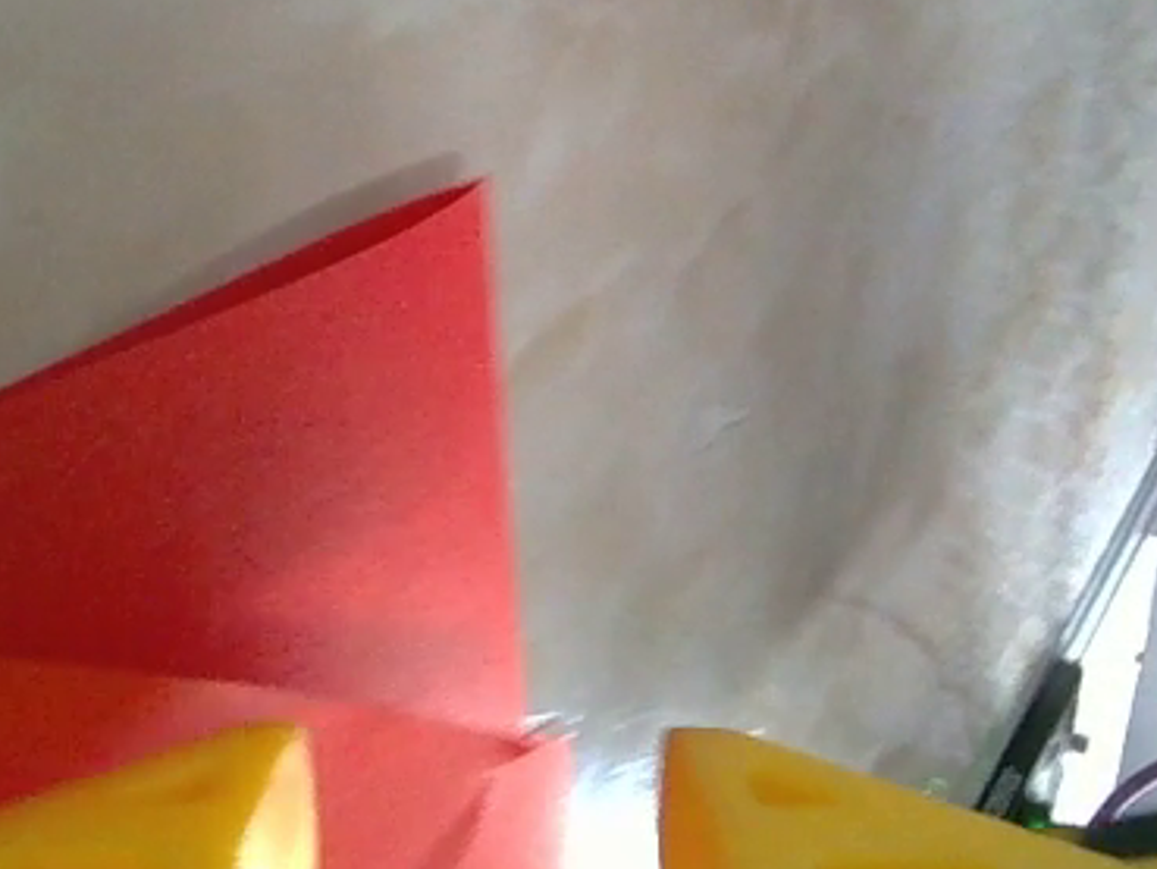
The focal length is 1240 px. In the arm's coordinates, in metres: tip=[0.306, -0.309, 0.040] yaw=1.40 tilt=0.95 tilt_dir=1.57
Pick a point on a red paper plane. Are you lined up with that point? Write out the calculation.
Red paper plane: at (214, 487)
Where the gripper would land if lowered straight down: (268, 682)
Offset right in the picture ≈ -0.005 m
Offset up in the picture ≈ 0.021 m
Picture right, in the arm's axes = (cos(yaw), sin(yaw)) = (cos(1.40), sin(1.40)) = (0.170, 0.985)
Picture up, in the arm's axes = (-sin(yaw), cos(yaw)) = (-0.985, 0.170)
Move = offset right * picture right + offset up * picture up = -0.005 * (0.170, 0.985) + 0.021 * (-0.985, 0.170) = (-0.022, -0.001) m
New position = tip + move = (0.306, -0.309) + (-0.022, -0.001) = (0.284, -0.310) m
Length of the move = sqrt((-0.022)^2 + (-0.001)^2) = 0.022 m
Lined up (within 0.02 m)? 0.022 >= 0.02, so no
